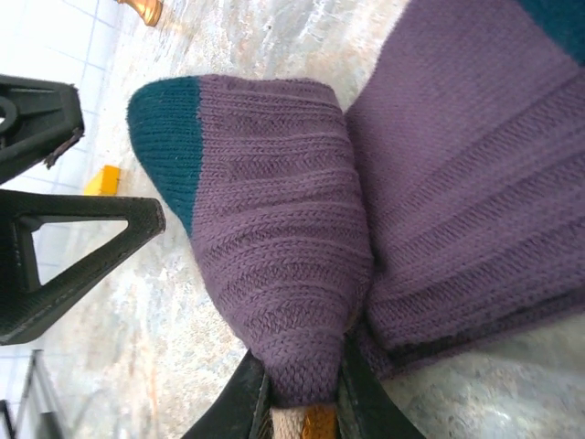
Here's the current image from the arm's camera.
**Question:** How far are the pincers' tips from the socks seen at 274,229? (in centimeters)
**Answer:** 3.6

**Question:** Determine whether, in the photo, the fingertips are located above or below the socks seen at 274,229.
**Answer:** below

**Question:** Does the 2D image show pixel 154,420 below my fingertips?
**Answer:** yes

